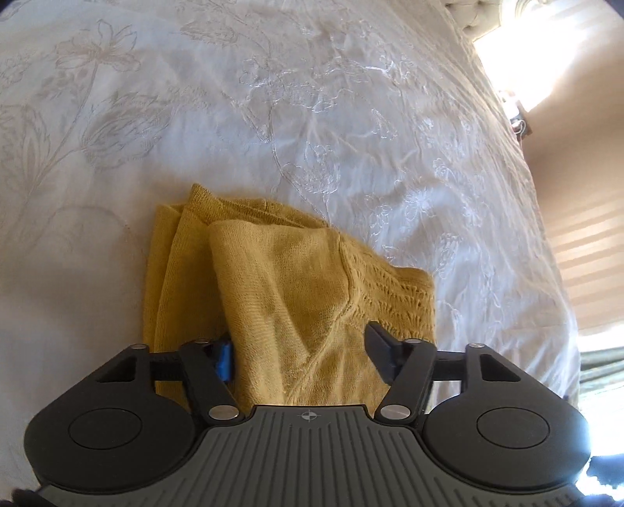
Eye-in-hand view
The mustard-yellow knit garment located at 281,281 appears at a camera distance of 5.6 inches.
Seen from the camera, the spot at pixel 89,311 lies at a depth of 4.4 inches.
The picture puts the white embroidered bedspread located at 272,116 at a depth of 7.9 inches.
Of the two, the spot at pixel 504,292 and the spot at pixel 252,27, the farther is the spot at pixel 504,292.
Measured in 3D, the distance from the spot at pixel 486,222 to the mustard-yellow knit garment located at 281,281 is 16.9 inches.
